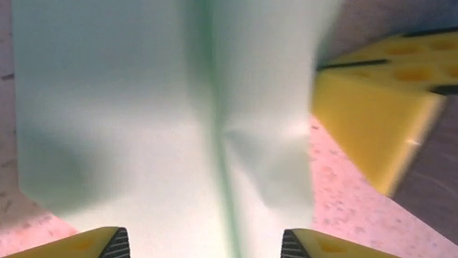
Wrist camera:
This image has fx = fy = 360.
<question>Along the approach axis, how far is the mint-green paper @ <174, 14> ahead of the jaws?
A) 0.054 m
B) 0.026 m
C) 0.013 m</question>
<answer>B)</answer>
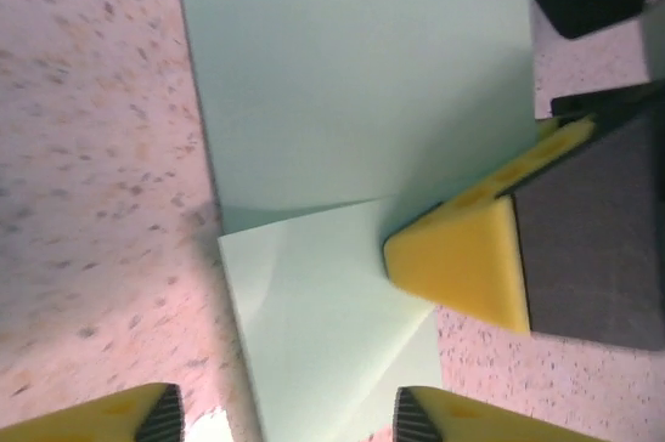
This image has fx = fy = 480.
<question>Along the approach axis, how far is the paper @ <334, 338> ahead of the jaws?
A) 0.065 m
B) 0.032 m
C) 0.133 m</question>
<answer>A)</answer>
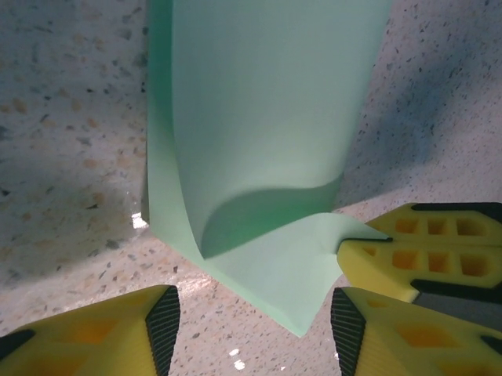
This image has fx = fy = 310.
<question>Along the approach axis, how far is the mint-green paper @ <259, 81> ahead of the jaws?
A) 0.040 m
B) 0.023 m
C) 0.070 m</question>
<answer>A)</answer>
